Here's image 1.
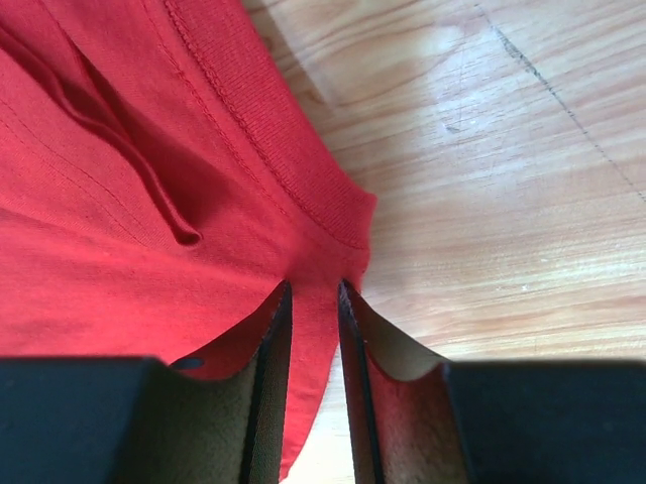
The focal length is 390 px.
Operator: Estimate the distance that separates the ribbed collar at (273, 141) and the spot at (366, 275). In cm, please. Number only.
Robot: 6.0
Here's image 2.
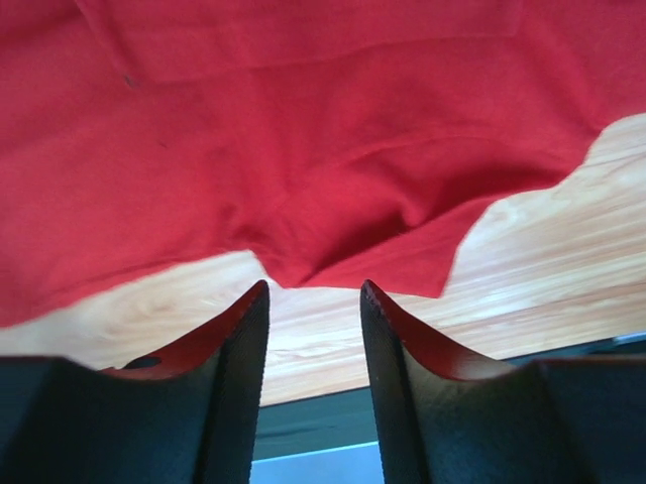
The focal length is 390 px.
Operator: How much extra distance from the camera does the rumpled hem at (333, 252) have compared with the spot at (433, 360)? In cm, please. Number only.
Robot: 15.2
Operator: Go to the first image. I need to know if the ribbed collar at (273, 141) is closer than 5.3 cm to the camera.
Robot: no
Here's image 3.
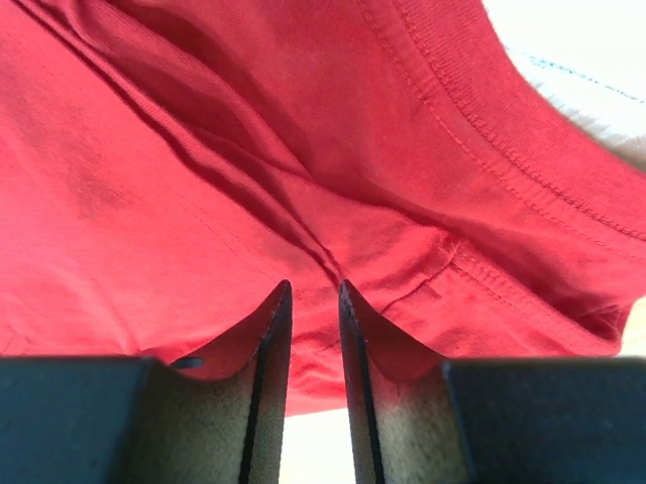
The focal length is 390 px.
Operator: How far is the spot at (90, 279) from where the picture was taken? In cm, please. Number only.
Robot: 17.0
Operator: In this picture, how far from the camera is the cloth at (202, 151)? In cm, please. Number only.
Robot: 11.9
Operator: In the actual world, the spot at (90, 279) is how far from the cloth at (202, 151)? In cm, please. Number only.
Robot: 9.4
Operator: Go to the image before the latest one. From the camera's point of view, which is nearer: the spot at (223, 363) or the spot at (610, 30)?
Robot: spot at (223, 363)
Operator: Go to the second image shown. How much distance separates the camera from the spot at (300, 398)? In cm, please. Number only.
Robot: 38.6
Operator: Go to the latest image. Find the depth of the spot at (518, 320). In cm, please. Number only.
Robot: 14.6
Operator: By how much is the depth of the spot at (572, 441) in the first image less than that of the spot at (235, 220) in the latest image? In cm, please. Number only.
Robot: 10.9
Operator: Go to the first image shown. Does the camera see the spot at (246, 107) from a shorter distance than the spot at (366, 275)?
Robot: yes
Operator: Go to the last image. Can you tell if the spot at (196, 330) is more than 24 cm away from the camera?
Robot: no
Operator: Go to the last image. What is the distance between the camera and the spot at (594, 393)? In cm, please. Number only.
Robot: 3.2
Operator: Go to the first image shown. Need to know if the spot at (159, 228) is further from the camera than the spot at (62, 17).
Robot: yes
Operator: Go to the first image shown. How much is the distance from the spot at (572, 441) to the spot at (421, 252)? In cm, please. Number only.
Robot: 11.1
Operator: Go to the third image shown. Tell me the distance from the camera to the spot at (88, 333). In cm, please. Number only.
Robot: 20.3
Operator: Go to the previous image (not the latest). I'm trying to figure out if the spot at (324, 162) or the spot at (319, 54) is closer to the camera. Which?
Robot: spot at (319, 54)
